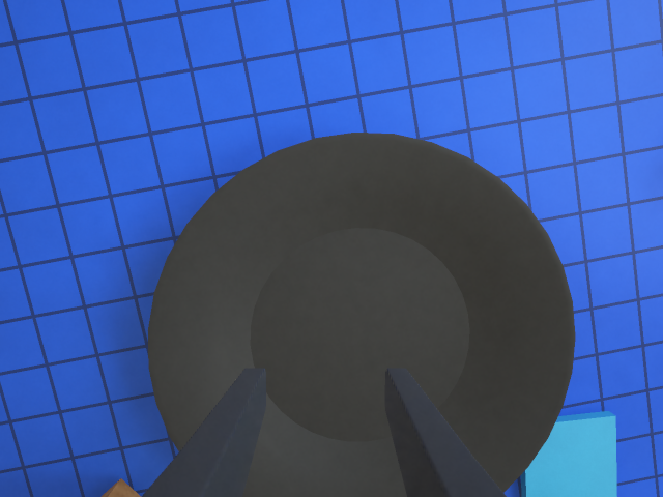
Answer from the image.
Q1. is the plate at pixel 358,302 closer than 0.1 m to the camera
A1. nope

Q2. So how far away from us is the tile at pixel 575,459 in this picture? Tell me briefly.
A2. Along the camera's viewing axis, the tile at pixel 575,459 is 0.207 m out.

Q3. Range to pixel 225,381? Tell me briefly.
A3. Relative to the camera, pixel 225,381 sits at a depth of 0.190 m.

